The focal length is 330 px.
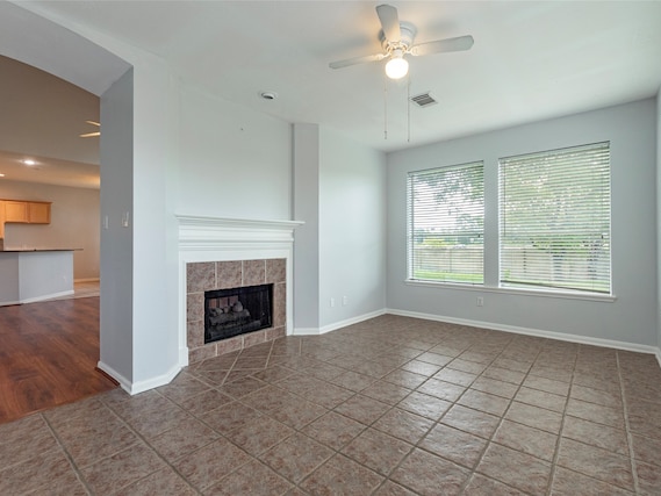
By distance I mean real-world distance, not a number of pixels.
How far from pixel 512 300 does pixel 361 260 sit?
83.9 inches

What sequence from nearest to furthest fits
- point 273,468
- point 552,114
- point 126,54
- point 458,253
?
1. point 273,468
2. point 126,54
3. point 552,114
4. point 458,253

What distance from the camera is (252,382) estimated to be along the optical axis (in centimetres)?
281

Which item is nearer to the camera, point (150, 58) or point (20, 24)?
point (20, 24)

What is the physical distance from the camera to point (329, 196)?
446cm

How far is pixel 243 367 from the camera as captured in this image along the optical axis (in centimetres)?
315

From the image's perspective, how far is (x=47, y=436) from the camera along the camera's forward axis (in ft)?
6.68

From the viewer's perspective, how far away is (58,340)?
3.98m

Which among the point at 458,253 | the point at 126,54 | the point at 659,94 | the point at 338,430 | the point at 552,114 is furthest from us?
the point at 458,253

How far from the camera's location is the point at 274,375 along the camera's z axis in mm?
2946

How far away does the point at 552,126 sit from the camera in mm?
4037

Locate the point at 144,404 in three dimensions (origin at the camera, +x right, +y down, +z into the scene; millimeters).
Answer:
(-1363, 1151, 2433)

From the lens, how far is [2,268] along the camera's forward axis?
611 cm

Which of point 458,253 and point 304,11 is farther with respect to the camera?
point 458,253

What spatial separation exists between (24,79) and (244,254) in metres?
2.80

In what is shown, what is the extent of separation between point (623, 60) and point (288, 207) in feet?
11.7

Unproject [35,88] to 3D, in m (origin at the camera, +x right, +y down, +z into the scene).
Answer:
(-3.17, -1.71, 3.58)

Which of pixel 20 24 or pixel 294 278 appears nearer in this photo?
pixel 20 24

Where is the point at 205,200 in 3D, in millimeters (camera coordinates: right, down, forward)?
(-1294, -491, 3415)

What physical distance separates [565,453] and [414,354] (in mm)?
1717

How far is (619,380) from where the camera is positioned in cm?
281

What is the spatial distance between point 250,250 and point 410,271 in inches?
109

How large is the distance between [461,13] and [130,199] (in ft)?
9.09
